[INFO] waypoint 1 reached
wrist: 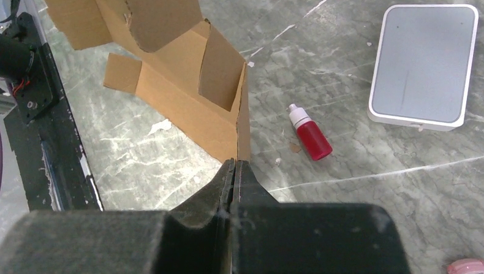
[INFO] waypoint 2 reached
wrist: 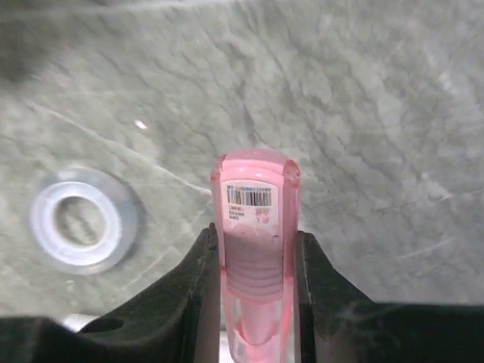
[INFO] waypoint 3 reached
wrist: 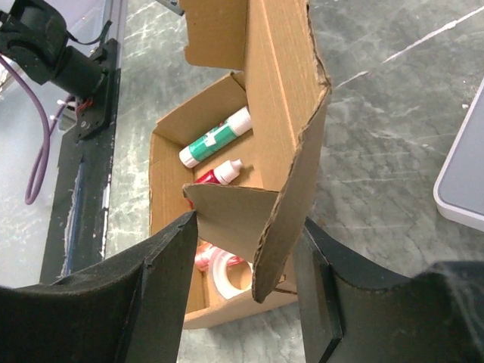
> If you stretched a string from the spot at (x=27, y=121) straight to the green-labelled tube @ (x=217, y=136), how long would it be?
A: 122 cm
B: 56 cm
B: 56 cm
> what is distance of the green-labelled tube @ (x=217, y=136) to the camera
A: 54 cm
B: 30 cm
B: 30 cm
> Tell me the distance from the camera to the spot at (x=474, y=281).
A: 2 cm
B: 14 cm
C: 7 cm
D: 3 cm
D: 3 cm
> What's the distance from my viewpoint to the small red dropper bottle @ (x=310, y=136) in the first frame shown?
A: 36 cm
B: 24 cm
B: 24 cm
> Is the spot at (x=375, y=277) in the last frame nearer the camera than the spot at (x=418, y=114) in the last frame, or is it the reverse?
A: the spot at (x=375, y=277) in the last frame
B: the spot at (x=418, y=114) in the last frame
A: the spot at (x=375, y=277) in the last frame
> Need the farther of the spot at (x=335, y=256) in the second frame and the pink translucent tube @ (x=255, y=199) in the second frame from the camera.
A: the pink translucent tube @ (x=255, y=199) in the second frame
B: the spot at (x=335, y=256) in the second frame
B: the spot at (x=335, y=256) in the second frame
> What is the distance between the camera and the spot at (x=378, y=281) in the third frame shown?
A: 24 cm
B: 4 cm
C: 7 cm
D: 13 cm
C: 7 cm
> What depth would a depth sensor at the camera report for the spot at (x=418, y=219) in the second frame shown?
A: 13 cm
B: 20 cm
B: 20 cm
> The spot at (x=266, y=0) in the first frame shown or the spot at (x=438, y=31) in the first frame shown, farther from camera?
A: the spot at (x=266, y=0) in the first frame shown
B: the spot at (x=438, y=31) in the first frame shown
A: the spot at (x=266, y=0) in the first frame shown
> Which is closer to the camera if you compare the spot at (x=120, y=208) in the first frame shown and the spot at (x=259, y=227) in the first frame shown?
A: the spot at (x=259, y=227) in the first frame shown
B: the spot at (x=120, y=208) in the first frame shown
A: the spot at (x=259, y=227) in the first frame shown
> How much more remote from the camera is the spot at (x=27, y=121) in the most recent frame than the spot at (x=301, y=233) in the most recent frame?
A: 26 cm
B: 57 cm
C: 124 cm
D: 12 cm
B: 57 cm
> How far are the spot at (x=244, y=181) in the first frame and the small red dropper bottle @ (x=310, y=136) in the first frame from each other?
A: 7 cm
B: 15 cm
B: 15 cm
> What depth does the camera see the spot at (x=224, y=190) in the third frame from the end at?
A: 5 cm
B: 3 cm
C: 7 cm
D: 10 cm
D: 10 cm
